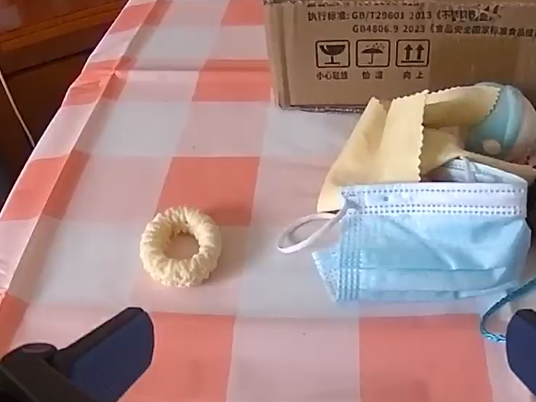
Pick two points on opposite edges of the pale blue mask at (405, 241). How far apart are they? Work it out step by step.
Real span ~ 5.4 cm
Edge pixels: (398, 183), (414, 300)
Apparent span = sqrt((414 - 398)**2 + (300 - 183)**2) = 118 px
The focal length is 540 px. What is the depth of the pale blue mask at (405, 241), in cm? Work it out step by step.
Distance = focal length * real span / apparent span = 540 * 5.4 / 118 = 24.7 cm
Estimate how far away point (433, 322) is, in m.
0.238
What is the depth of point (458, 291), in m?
0.245
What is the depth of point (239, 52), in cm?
41.1
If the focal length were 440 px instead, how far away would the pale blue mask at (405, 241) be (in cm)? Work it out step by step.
Distance = focal length * real span / apparent span = 440 * 5.4 / 118 = 20.1 cm
